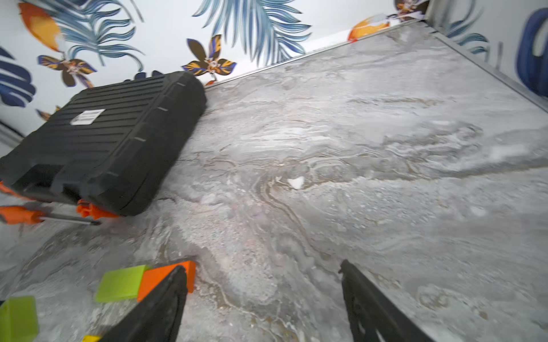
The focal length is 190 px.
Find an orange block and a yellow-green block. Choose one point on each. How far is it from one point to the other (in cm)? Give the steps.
Orange block: pixel (153, 276), depth ~ 22.0 cm
Yellow-green block: pixel (120, 283), depth ~ 22.5 cm
Gap across the image ~ 4.2 cm
Depth gap = 22.5 - 22.0 = 0.5 cm
Total distance = sqrt(gap across the image**2 + depth gap**2) = sqrt(4.2**2 + 0.5**2) = 4.2 cm
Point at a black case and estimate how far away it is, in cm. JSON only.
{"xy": [105, 163], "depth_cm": 26.2}
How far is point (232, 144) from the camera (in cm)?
33.9
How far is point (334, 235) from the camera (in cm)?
20.5
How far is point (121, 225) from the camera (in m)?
0.30
